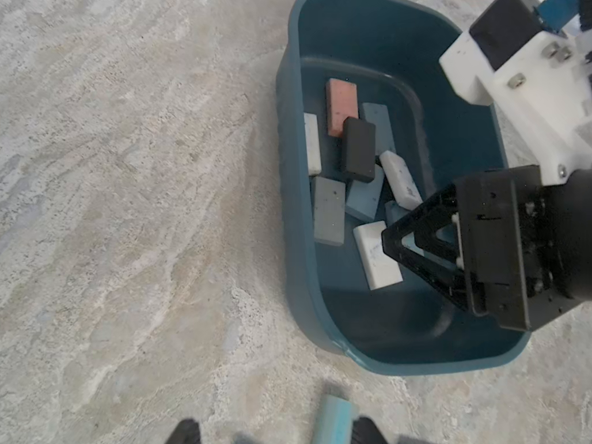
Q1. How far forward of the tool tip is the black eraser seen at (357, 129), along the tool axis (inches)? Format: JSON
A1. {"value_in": 9.0}

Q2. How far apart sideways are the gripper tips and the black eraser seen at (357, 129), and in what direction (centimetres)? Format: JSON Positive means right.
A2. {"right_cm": 6.0}

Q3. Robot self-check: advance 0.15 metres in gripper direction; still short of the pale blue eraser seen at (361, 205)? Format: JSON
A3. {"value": true}

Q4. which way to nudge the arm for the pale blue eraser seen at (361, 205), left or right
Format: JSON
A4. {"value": "right"}

